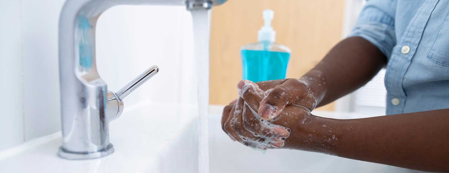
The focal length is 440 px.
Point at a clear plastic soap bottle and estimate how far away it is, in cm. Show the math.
Pixel: (265, 55)
Edge pixels: (261, 80), (271, 10)
Span in pixels = √((271 − 261)² + (80 − 10)²) = 71 px
Physical span ≈ 14.3 cm
Depth = focal length × physical span ÷ span in pixels = 440 × 14.3 ÷ 71 = 88.6 cm
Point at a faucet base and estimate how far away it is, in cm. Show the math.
Pixel: (85, 154)
Edge pixels: (57, 155), (113, 152)
Span in pixels = √((113 − 57)² + (155 − 152)²) = 56 px
Physical span ≈ 5.0 cm
Depth = focal length × physical span ÷ span in pixels = 440 × 5.0 ÷ 56 = 39.3 cm
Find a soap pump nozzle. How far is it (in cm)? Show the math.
Pixel: (267, 27)
Edge pixels: (266, 41), (268, 9)
Span in pixels = √((268 − 266)² + (41 − 9)²) = 32 px
Physical span ≈ 6.2 cm
Depth = focal length × physical span ÷ span in pixels = 440 × 6.2 ÷ 32 = 85.2 cm
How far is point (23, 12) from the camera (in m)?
0.407
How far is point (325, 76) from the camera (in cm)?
58.5
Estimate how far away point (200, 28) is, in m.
0.395
